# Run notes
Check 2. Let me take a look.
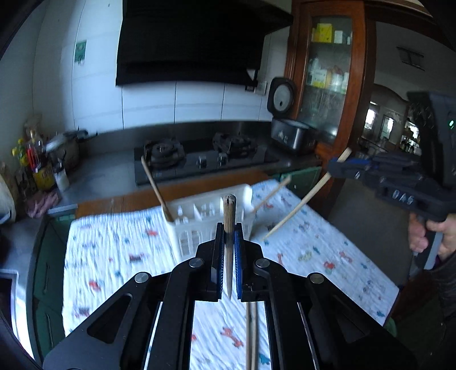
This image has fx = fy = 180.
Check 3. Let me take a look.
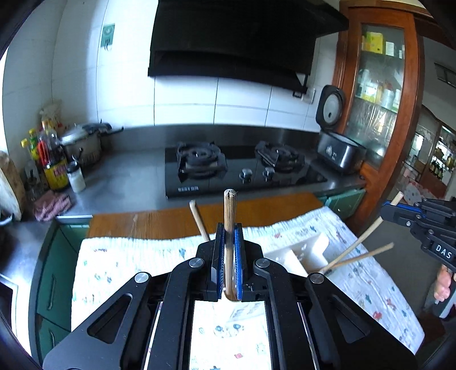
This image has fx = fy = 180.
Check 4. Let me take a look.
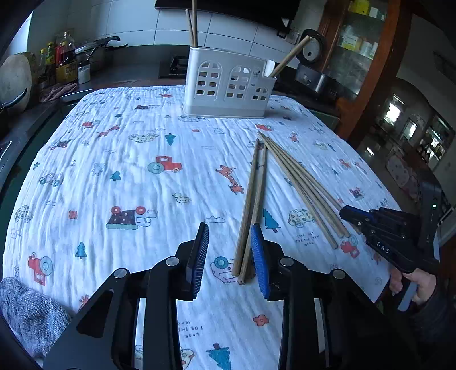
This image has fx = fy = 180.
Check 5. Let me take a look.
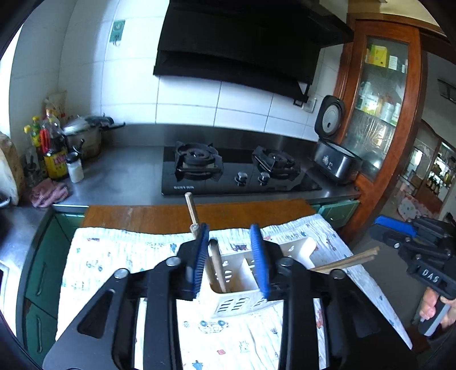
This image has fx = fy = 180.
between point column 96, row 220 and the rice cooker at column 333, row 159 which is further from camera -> The rice cooker at column 333, row 159
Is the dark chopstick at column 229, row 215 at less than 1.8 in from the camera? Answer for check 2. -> No
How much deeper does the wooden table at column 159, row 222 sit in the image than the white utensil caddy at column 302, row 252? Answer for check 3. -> 6.6 in
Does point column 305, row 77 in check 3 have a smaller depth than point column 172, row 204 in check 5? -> No
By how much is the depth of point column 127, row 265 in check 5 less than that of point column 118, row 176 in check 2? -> 14.0 in
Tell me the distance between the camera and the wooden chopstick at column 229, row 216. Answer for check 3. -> 4.5 in
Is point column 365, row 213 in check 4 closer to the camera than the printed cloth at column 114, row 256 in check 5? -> Yes
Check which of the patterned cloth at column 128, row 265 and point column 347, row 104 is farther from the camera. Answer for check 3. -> Point column 347, row 104
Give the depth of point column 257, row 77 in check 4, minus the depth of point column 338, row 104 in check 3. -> -24.1 in
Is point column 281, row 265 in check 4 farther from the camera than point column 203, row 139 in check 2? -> No
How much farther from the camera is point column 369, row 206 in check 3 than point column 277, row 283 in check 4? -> 31.6 in
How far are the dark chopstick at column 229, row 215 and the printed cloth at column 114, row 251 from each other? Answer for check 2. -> 15.9 in
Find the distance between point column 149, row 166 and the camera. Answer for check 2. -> 29.4 in
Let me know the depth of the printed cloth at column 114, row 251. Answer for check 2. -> 13.8 in
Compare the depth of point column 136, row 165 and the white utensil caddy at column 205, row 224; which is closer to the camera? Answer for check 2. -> The white utensil caddy at column 205, row 224
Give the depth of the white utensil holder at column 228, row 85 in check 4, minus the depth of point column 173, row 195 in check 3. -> -9.9 in
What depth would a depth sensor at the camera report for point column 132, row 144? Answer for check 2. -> 36.7 in
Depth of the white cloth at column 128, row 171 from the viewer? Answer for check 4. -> 7.9 in
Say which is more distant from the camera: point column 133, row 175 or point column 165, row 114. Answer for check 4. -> Point column 165, row 114
